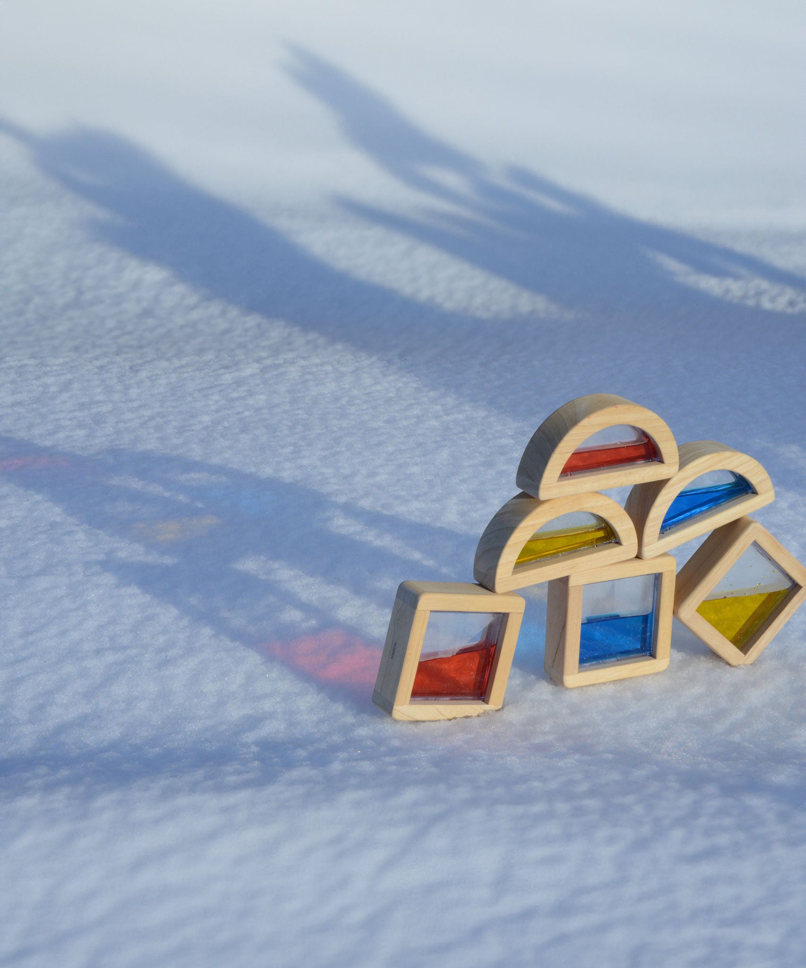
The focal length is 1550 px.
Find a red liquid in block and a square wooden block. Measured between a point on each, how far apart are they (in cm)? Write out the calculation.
Red liquid in block: pixel (611, 456), depth ≈ 94.1 cm
Square wooden block: pixel (446, 650), depth ≈ 95.0 cm
Difference in the image plane ≈ 15.5 cm
Depth difference = 95.0 − 94.1 = 0.9 cm
Total distance = √(difference in the image plane² + depth difference²) = √(15.5² + 0.9²) = 15.5 cm
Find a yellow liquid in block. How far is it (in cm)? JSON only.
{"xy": [564, 541], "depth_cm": 95.9}
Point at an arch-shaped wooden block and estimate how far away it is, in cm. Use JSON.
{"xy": [578, 432], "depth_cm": 90.8}
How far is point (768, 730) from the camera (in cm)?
95.7
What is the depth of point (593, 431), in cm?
91.5
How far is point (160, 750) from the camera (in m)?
0.928
